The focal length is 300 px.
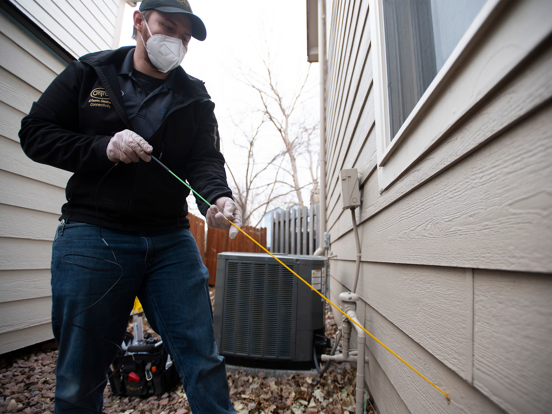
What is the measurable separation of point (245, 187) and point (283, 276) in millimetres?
10792

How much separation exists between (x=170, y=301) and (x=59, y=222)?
58 cm

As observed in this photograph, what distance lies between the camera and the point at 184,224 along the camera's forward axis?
1.48m

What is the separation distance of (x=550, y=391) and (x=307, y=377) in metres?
2.10

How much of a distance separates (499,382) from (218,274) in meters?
2.13

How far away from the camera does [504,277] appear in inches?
22.0

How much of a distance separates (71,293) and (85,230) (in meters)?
0.24

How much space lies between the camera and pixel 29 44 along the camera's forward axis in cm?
263

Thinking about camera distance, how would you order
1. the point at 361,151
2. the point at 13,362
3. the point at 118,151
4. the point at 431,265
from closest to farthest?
the point at 431,265
the point at 118,151
the point at 361,151
the point at 13,362

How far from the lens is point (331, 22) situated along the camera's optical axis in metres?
4.15

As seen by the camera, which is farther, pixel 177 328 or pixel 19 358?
pixel 19 358

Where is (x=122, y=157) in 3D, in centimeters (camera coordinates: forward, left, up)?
(115, 59, 19)

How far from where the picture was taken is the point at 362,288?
1919 millimetres

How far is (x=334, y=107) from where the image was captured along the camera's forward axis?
13.0ft

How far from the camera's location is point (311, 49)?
7611 mm

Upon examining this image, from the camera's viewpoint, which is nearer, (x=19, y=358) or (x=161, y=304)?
(x=161, y=304)

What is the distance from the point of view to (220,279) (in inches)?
96.4

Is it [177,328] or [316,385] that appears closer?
[177,328]

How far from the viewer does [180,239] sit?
54.6 inches

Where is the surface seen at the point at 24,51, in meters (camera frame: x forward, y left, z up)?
(2.59, 2.14, 1.32)

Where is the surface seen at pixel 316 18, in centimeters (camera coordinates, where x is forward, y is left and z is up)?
(656, -91, 415)

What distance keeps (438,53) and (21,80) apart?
319 centimetres

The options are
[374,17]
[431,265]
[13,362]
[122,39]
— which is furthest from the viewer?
[122,39]
